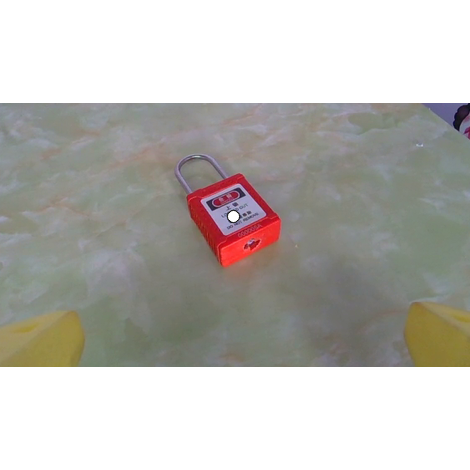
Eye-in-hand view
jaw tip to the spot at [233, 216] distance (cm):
9
